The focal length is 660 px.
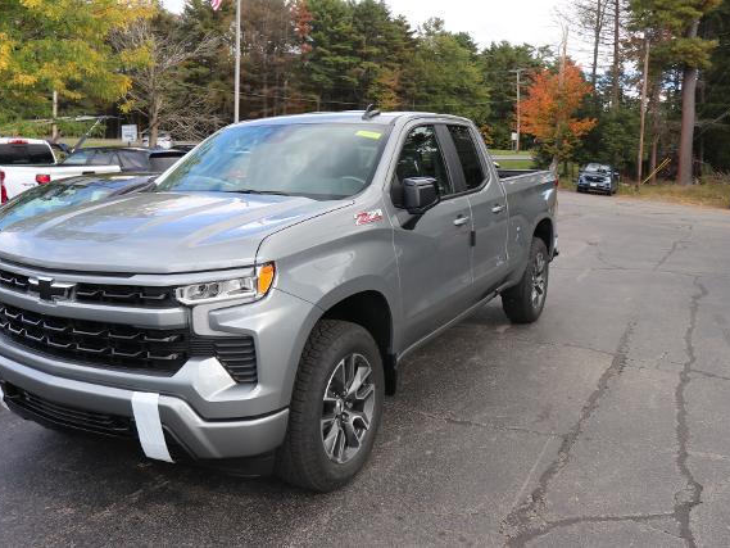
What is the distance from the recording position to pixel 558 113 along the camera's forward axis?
41.4 meters

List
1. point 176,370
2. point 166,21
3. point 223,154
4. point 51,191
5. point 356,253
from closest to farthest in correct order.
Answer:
point 176,370, point 356,253, point 223,154, point 51,191, point 166,21

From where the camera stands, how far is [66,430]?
9.73ft

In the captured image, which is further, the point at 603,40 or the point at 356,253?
the point at 603,40

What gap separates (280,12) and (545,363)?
2692 inches

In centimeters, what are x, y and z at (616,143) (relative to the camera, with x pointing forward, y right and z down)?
(4239, 1630, -848)

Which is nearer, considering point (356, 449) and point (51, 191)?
point (356, 449)

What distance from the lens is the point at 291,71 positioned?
6848 cm

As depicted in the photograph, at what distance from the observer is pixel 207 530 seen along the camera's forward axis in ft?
9.81

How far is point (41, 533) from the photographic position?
9.69ft

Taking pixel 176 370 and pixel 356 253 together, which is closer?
pixel 176 370

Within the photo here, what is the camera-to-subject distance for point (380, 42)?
2775 inches

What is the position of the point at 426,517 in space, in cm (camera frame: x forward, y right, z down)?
(311, 29, 115)

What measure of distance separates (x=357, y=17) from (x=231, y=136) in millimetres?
69811

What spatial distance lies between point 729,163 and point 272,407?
51.8m

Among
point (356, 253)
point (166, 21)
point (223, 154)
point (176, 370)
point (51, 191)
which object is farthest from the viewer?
point (166, 21)

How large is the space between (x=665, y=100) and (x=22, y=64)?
4792 cm

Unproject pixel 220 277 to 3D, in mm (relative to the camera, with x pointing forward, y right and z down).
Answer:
(2699, -593, 16)

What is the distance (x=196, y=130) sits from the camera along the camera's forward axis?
4089cm

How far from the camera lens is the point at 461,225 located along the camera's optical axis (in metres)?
4.48

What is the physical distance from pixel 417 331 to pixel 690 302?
5484 millimetres

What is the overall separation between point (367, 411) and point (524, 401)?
1.59 metres

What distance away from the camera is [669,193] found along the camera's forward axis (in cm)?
3579
